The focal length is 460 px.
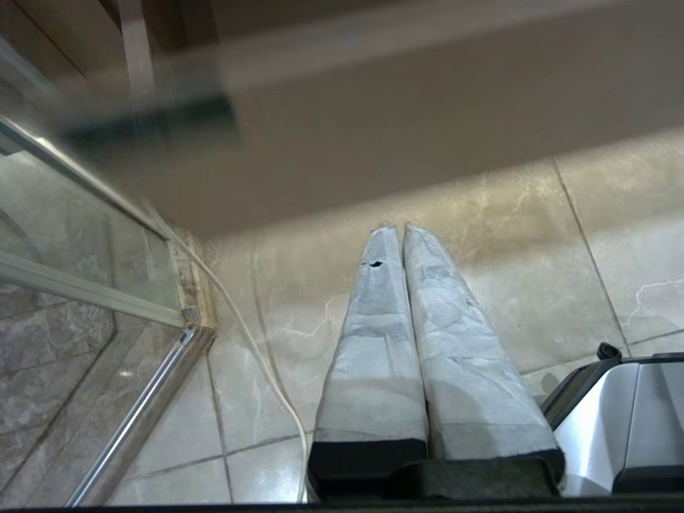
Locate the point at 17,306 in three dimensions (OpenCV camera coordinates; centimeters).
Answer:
(-41.7, 6.5, 60.4)

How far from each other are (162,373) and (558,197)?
0.564 metres

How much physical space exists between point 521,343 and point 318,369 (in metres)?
0.262

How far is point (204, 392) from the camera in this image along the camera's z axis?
0.583 meters

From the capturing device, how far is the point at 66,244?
382 millimetres

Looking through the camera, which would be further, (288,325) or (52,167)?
(288,325)

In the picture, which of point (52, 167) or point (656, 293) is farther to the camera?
point (656, 293)

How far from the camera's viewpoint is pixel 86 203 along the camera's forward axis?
43.6 cm

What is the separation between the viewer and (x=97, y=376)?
1.885 feet

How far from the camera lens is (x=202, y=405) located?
22.79 inches

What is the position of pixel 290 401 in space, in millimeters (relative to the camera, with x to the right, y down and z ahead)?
(-65, 181, 577)

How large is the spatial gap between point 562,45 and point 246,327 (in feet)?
1.521

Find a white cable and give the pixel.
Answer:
(256,350)

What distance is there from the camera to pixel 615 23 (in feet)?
1.126

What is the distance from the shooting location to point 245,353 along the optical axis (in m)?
0.595

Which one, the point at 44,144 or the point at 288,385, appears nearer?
the point at 44,144

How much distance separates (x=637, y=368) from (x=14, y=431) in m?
0.679

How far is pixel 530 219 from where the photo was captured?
0.621 m
